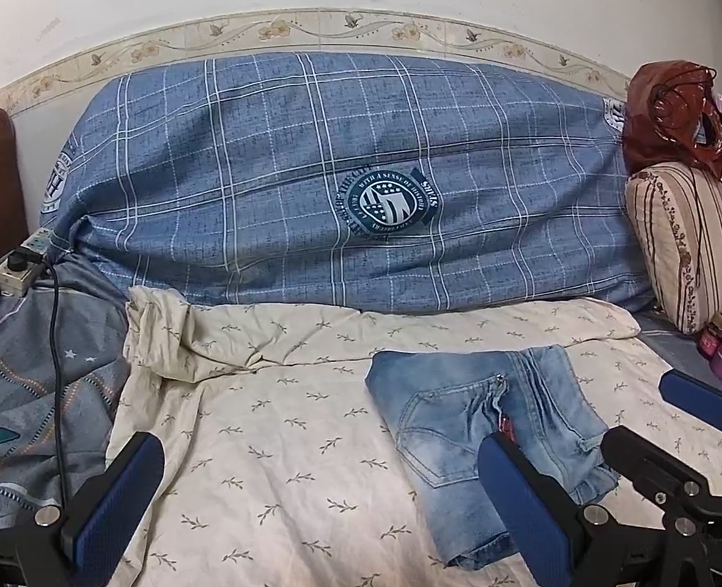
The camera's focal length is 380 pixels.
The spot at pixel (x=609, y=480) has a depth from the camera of 9.7 inches.
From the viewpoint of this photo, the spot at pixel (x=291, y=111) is 20.6 inches away.
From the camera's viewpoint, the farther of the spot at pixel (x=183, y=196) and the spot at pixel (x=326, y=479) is the spot at pixel (x=183, y=196).
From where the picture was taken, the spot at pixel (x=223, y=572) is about 8.8 inches away.
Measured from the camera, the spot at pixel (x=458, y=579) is 9.0 inches away.
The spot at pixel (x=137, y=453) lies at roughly 3.3 inches from the camera.
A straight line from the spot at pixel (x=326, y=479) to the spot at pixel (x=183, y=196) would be 17.7 inches long.
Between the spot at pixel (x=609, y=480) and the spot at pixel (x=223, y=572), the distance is 13.4 inches.
